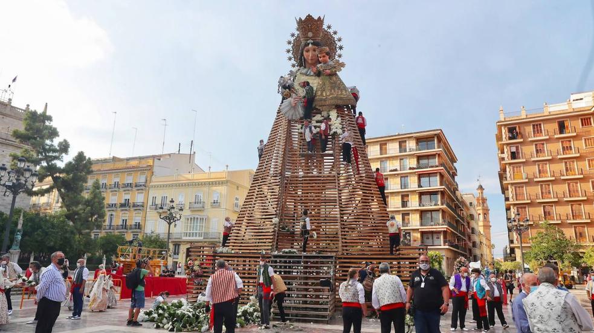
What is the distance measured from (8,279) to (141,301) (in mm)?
3190

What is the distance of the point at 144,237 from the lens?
139 feet

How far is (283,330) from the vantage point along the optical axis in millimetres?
8969

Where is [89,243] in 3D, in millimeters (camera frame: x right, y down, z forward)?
(-18852, 6987, 35844)

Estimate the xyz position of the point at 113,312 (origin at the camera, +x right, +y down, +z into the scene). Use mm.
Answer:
(-5610, 4457, 12070)

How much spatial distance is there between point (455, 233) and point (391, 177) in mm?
11335

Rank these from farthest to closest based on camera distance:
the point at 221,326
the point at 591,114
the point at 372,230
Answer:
the point at 591,114, the point at 372,230, the point at 221,326

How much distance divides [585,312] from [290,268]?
814cm

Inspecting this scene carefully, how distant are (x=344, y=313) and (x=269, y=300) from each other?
3.26m

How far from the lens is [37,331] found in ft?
19.6

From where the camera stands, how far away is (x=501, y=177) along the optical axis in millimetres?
60938

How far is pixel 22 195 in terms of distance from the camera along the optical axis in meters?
41.2

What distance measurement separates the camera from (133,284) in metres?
9.39

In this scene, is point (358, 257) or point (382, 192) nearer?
point (358, 257)

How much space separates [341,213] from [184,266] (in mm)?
31581

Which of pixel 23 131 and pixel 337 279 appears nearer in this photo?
pixel 337 279

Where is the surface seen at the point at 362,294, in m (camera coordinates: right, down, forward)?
(1.12, 2.17, 6.70)

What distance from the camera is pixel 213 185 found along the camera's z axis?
44.1m

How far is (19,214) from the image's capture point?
32250 mm

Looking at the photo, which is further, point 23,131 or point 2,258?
point 23,131

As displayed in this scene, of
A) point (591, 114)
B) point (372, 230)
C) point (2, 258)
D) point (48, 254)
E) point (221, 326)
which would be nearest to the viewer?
point (221, 326)

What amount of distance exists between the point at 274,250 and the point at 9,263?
23.4 feet

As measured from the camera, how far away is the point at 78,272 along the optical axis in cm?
1036
